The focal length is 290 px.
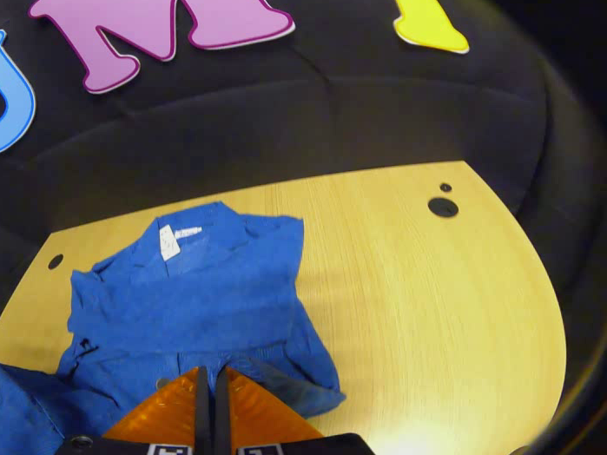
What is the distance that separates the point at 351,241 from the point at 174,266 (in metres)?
0.287

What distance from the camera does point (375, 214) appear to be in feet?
1.532

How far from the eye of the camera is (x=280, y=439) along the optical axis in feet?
0.230

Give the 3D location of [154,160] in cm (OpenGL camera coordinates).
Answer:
(-27.4, 15.5, -46.4)

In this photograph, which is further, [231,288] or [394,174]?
[394,174]

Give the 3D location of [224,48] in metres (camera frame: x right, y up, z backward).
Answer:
(-0.082, 0.300, -0.317)

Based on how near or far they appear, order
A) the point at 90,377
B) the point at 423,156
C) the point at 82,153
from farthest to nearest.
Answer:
the point at 423,156
the point at 82,153
the point at 90,377

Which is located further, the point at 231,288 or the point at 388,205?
the point at 388,205

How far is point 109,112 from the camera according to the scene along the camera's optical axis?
1.176ft

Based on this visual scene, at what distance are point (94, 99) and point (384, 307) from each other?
0.574 meters

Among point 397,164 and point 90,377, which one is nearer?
point 90,377

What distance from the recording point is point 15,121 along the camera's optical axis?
0.284 metres

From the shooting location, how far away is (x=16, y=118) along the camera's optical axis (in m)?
0.282

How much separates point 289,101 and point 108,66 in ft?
0.982

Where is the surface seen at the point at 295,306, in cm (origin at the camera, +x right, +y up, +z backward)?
(-0.6, -11.0, -33.9)

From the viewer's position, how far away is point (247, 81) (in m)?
0.371

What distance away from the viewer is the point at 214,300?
0.353 meters

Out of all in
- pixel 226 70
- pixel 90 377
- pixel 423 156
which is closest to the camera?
pixel 90 377

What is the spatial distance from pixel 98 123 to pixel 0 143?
272 mm

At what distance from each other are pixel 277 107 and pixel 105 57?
0.295 metres

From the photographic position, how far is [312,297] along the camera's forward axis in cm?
35.7

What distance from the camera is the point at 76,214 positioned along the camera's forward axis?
0.537m

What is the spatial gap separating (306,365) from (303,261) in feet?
0.569
